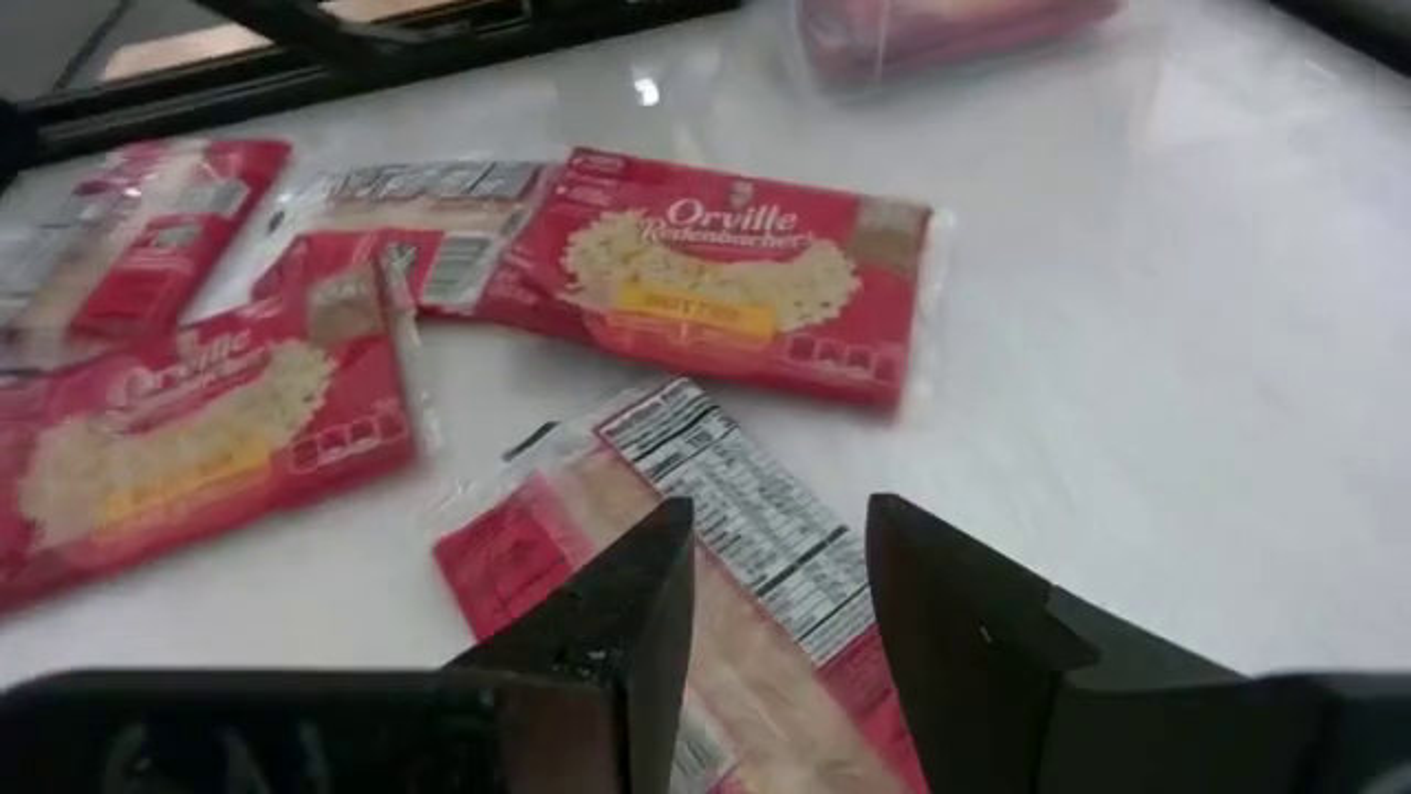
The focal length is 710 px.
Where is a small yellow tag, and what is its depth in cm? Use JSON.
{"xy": [741, 318], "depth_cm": 25.3}
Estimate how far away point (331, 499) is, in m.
0.243
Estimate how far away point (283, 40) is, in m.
0.402
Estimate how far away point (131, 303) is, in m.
0.307
